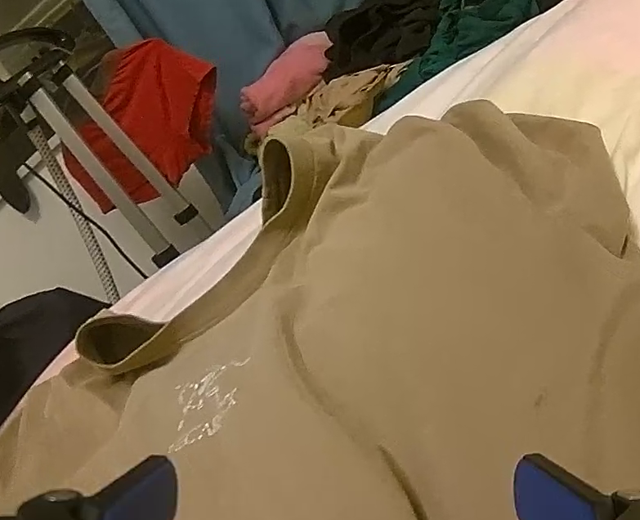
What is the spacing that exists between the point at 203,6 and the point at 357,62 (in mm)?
348

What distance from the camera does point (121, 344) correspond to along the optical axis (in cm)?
42.3

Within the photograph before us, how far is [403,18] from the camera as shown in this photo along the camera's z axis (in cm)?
109.5

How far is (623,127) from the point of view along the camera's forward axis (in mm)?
300

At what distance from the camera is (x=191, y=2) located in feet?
3.764

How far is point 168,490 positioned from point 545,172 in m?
0.239

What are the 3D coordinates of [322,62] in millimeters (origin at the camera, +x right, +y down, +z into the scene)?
(2, -395, 1165)

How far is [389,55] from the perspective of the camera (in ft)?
3.577

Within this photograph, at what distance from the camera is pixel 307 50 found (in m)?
1.171

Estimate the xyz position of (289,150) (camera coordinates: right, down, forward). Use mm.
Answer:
(-20, -71, 391)

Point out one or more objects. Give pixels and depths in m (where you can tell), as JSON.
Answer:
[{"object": "tan T-shirt", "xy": [419, 303]}, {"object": "red garment", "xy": [149, 115], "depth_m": 1.069}]

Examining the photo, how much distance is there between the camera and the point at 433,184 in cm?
30.8

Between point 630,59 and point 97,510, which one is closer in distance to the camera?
point 97,510

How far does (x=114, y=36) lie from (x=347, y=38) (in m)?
0.476

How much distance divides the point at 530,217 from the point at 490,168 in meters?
0.049

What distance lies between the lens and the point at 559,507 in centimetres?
10.3
